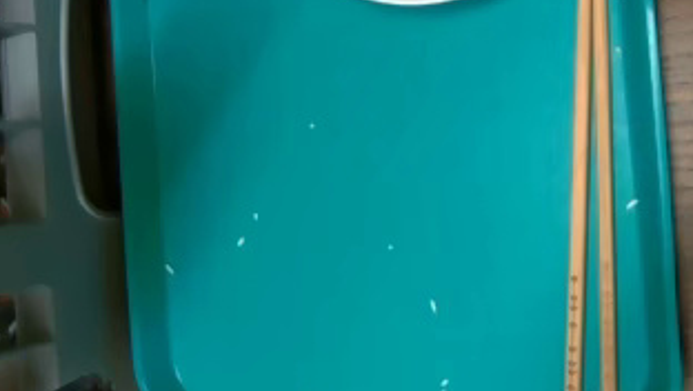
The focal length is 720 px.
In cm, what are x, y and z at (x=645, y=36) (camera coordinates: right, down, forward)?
(13.3, -7.1, 30.1)

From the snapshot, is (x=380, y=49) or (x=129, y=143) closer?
(x=380, y=49)

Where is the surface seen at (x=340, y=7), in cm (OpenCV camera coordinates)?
(-0.2, -9.9, 38.0)

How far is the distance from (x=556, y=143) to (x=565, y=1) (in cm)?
6.7

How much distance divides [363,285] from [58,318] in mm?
166

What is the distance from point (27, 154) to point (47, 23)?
72mm

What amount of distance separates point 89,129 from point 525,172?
0.825 feet

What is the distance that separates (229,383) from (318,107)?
0.540ft

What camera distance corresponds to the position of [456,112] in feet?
1.160

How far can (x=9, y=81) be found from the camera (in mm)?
409

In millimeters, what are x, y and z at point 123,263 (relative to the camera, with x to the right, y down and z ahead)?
(-128, 39, 454)

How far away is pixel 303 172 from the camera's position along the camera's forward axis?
0.397 meters

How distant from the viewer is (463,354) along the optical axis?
1.177 ft

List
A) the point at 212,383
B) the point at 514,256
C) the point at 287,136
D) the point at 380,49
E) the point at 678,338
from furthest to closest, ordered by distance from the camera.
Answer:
the point at 212,383 → the point at 287,136 → the point at 380,49 → the point at 514,256 → the point at 678,338

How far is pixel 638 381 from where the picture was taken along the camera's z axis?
31.8 centimetres

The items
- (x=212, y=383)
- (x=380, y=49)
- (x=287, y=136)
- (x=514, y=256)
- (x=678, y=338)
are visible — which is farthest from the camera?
(x=212, y=383)

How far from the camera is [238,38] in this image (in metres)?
0.412

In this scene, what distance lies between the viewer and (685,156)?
0.304 metres

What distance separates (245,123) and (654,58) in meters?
0.223

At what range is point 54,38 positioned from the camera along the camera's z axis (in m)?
0.420

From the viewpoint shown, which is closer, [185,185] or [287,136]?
[287,136]

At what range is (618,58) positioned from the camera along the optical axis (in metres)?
0.313

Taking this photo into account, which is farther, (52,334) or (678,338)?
(52,334)
